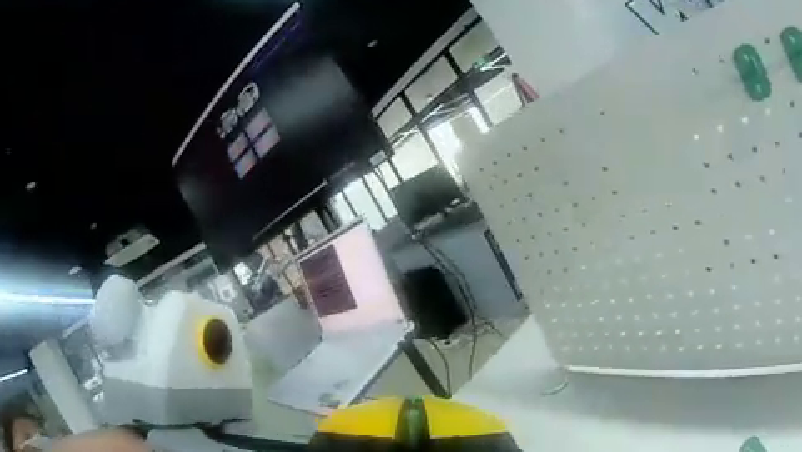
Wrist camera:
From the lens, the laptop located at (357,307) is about 781 mm away.
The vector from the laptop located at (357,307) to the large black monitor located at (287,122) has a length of 426 mm.
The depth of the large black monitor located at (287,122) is 610 mm.
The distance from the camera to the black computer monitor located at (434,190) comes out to 3001 mm.
